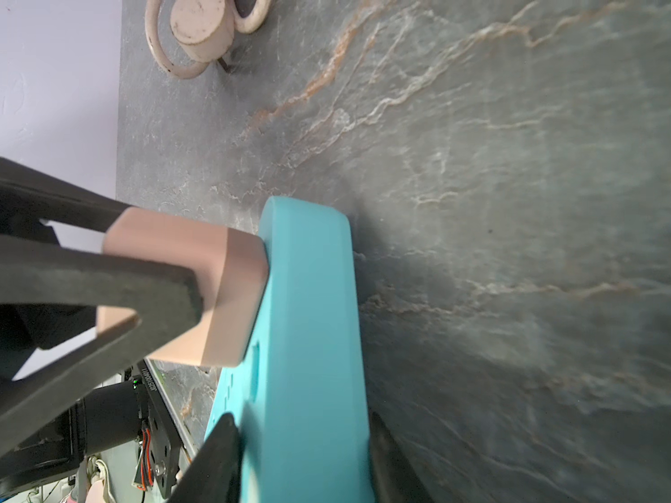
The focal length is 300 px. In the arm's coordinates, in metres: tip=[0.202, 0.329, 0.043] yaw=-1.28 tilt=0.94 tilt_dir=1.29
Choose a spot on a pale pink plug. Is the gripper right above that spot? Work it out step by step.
Pale pink plug: pixel (218, 288)
Where the gripper would land: (369, 397)
Offset right in the image ≈ -0.011 m
Offset up in the image ≈ 0.044 m
Image right, in the arm's axes = (cos(yaw), sin(yaw)) = (cos(-1.28), sin(-1.28)) = (0.287, -0.958)
Image up, in the arm's axes = (-sin(yaw), cos(yaw)) = (0.958, 0.287)
Move = offset right × image right + offset up × image up = -0.011 × (0.287, -0.958) + 0.044 × (0.958, 0.287) = (0.039, 0.023) m
New position = tip + move = (0.202, 0.329) + (0.039, 0.023) = (0.241, 0.352) m
Length of the move = √(0.039² + 0.023²) = 0.045 m
Lined up (within 0.02 m)? 0.045 ≥ 0.02, so no
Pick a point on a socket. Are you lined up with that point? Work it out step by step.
Socket: pixel (307, 303)
Where the gripper would land: (369, 397)
Offset right in the image ≈ 0.004 m
Offset up in the image ≈ 0.039 m
Image right, in the arm's axes = (cos(yaw), sin(yaw)) = (cos(-1.28), sin(-1.28)) = (0.287, -0.958)
Image up, in the arm's axes = (-sin(yaw), cos(yaw)) = (0.958, 0.287)
Move = offset right × image right + offset up × image up = 0.004 × (0.287, -0.958) + 0.039 × (0.958, 0.287) = (0.039, 0.007) m
New position = tip + move = (0.202, 0.329) + (0.039, 0.007) = (0.241, 0.336) m
Length of the move = √(0.039² + 0.007²) = 0.040 m
Lined up (within 0.02 m)? 0.040 ≥ 0.02, so no
